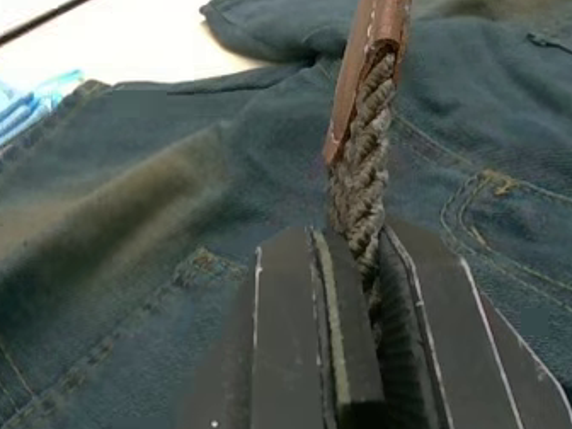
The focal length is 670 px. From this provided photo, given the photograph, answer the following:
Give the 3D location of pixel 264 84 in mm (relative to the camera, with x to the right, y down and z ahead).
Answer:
(-11, -67, 345)

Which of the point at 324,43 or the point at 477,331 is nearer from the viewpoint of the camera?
the point at 477,331

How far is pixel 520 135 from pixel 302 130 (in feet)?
0.29

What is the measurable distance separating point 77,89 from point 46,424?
0.25 m

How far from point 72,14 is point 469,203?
48.0cm

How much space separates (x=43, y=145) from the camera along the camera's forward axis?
1.288 feet

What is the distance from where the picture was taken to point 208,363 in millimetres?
68

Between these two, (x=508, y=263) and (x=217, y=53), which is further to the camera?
(x=217, y=53)

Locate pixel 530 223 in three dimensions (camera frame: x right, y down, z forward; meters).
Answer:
(0.077, 0.003, 0.207)

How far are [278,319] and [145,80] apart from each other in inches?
14.02

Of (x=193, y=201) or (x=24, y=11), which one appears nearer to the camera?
(x=193, y=201)

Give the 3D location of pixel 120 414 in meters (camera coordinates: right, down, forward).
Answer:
(-0.052, 0.063, 0.217)

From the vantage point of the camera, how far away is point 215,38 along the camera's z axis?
1.456 feet

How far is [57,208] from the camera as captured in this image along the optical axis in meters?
0.33

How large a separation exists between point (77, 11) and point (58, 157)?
0.913 ft

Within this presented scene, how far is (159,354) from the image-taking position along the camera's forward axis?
0.23m

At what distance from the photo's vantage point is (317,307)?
0.07 meters

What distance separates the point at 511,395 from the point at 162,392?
0.561 ft

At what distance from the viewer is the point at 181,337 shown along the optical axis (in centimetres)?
23.0

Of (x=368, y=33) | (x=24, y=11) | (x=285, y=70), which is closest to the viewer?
(x=368, y=33)

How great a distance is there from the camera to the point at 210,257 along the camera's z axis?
0.833ft

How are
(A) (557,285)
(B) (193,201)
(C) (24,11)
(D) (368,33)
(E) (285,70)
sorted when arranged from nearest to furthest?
(D) (368,33) < (A) (557,285) < (B) (193,201) < (E) (285,70) < (C) (24,11)

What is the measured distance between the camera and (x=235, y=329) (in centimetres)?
7.0
